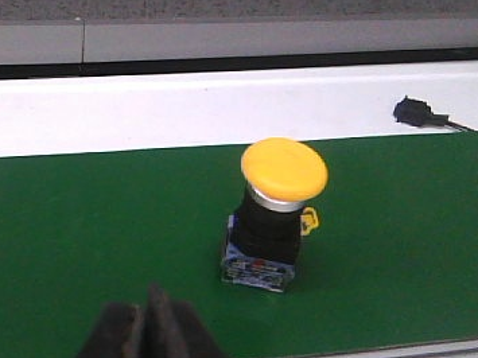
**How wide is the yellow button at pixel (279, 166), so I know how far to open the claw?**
Around 3.6 cm across.

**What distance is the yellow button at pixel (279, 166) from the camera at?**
That's 29.0 cm.

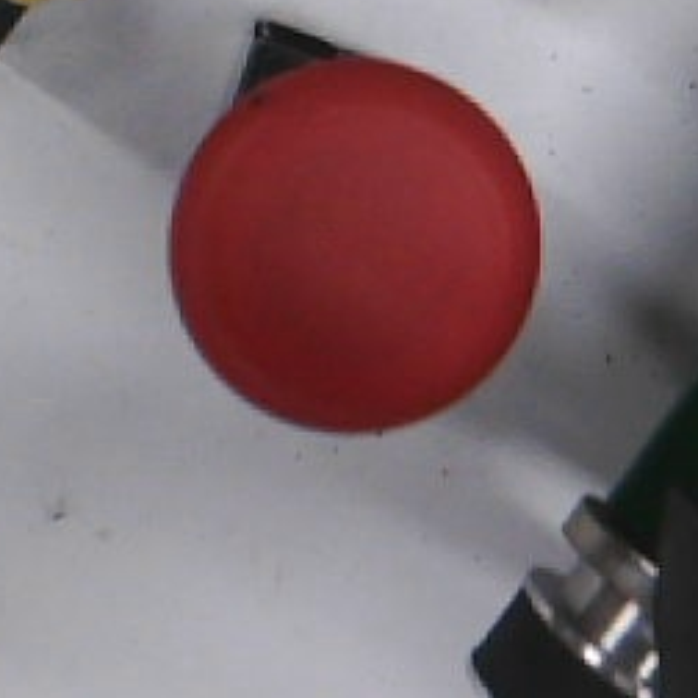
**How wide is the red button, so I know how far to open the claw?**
Around 3.8 cm across.

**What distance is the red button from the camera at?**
That's 13.8 cm.

